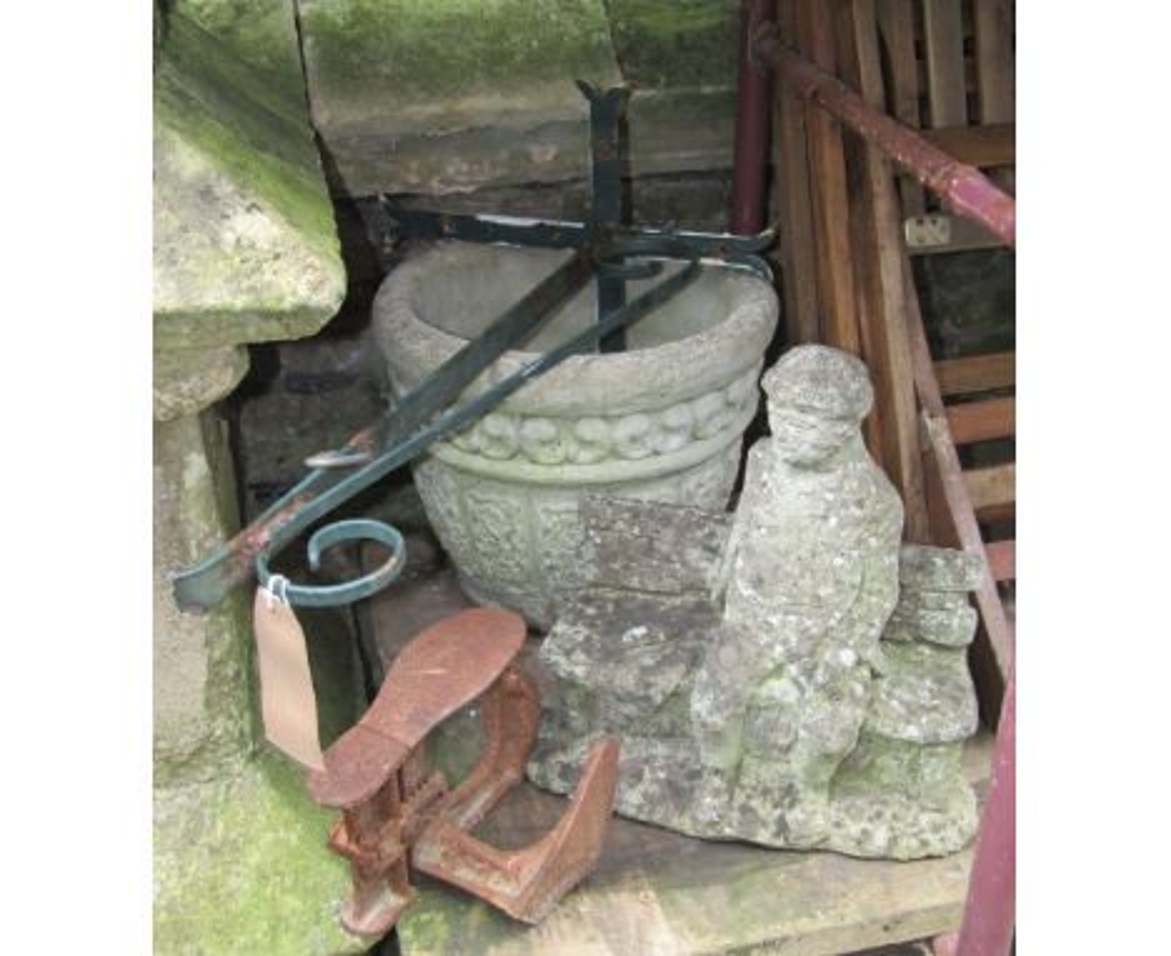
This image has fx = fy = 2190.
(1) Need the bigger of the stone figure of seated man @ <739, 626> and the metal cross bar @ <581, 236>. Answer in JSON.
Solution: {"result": "stone figure of seated man"}
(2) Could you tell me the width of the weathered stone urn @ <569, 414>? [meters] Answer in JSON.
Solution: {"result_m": 0.34}
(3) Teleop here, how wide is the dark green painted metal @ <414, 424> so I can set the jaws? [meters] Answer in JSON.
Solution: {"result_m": 0.04}
